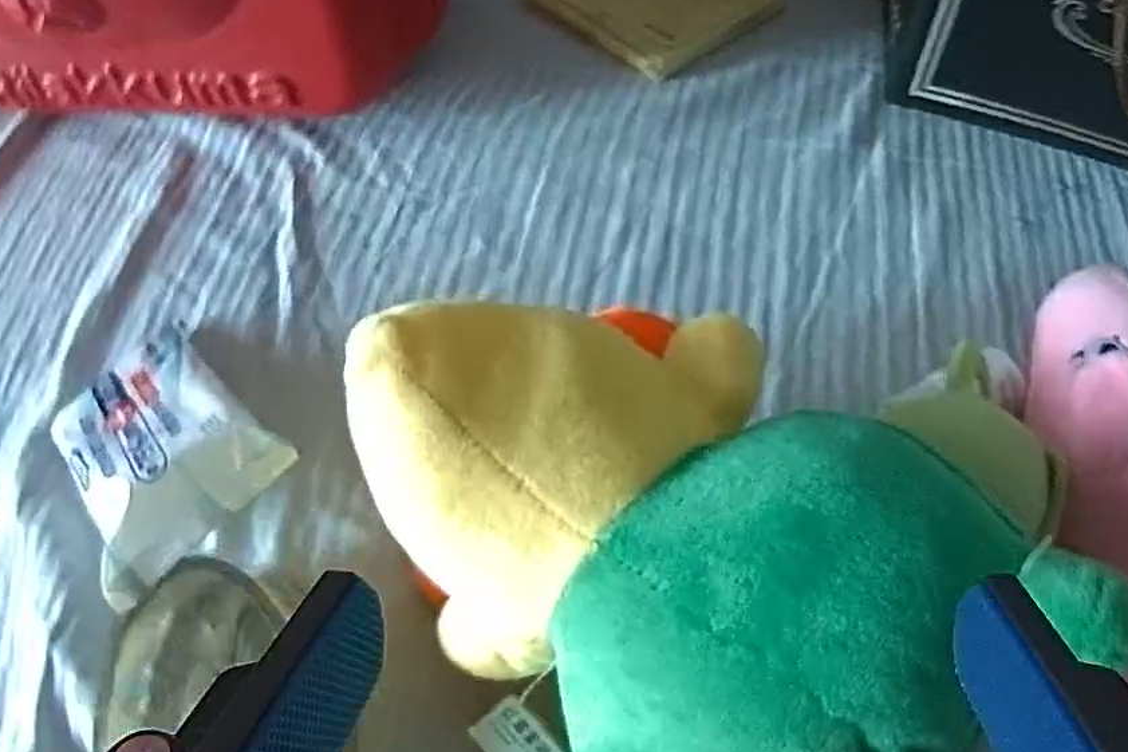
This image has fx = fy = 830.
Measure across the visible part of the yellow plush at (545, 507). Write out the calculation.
Physical span ≈ 9.1 cm
Endpoints: (536, 671), (556, 310)
Span in pixels = √((556 - 536)² + (671 - 310)²) = 362 px
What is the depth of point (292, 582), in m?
0.245
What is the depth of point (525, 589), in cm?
18.3
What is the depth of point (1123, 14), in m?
0.289
